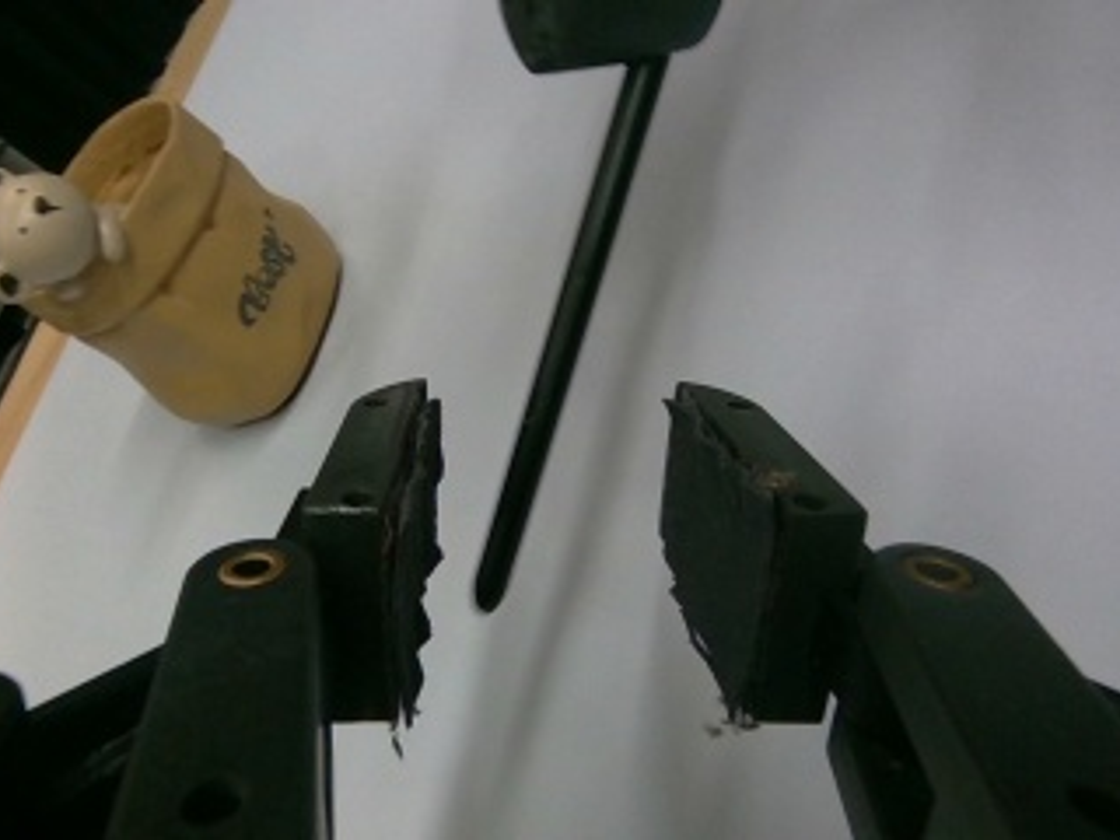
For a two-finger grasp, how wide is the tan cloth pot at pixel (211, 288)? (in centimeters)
9.3
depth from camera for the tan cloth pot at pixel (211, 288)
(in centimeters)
22.6
